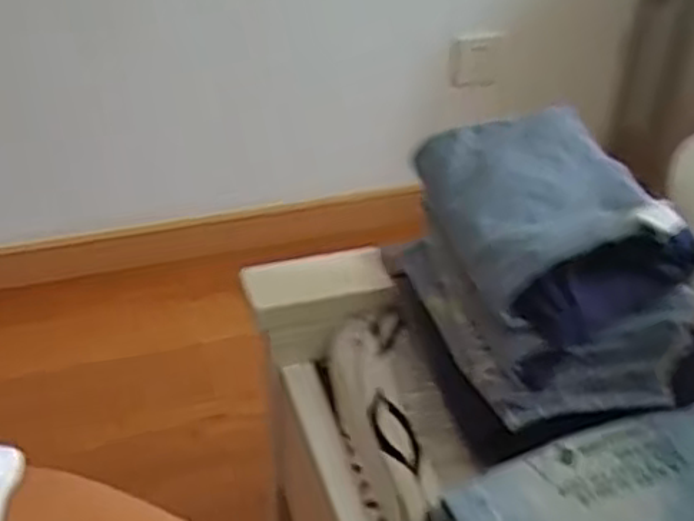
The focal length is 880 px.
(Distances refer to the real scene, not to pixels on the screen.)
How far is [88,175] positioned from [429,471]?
873 mm

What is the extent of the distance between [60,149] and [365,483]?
0.771 metres

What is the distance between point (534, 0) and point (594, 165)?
887 millimetres

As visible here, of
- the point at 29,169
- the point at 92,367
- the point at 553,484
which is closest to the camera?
the point at 553,484

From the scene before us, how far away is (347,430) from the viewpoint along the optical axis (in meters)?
0.679

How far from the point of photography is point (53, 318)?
1.371 meters

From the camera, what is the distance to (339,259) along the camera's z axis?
0.767 m

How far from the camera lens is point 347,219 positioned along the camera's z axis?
5.176ft

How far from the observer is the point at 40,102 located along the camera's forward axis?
1.161 metres

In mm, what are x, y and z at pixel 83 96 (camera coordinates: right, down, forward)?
(-331, -206, 1110)

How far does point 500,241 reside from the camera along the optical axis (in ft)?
1.872

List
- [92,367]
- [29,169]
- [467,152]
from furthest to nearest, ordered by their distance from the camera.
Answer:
1. [92,367]
2. [29,169]
3. [467,152]

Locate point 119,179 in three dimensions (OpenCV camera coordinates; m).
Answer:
(-0.336, -0.119, 1.305)

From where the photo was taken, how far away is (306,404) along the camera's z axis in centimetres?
73.1

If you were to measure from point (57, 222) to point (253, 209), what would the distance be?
1.054 ft

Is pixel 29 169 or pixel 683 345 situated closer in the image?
pixel 683 345

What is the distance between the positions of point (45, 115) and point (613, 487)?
3.039ft

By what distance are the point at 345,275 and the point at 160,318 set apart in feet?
2.410

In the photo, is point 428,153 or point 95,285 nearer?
point 428,153

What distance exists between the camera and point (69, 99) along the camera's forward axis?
43.99 inches

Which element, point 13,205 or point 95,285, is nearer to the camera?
point 13,205

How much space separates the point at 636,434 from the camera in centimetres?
54.8

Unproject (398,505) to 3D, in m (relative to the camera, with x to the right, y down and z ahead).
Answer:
(0.035, 0.169, 0.606)
